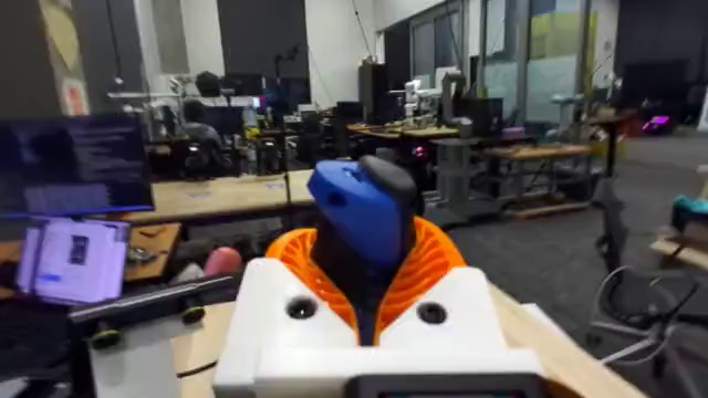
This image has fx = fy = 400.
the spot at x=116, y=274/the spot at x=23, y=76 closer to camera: The spot at x=116, y=274.
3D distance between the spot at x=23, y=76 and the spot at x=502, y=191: 14 ft.
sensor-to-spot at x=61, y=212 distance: 5 ft.
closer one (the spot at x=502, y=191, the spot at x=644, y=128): The spot at x=502, y=191.
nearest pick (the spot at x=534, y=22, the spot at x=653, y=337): The spot at x=653, y=337.
